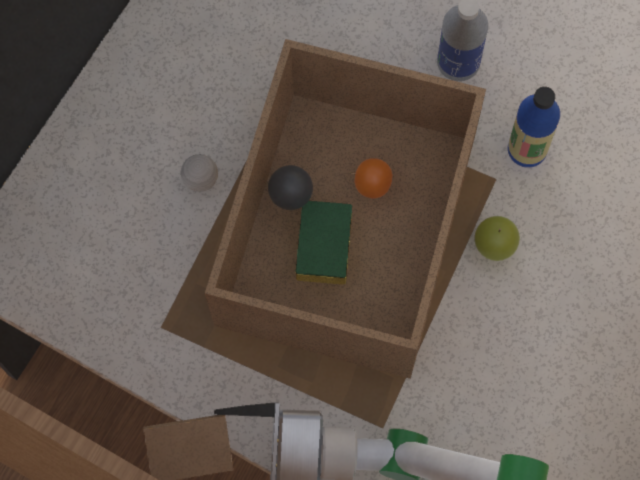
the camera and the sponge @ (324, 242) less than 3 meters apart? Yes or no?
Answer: yes
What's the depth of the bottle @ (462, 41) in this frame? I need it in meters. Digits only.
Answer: 2.19
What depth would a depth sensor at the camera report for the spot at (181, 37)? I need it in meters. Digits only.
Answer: 2.34
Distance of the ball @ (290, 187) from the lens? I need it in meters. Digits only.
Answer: 2.15
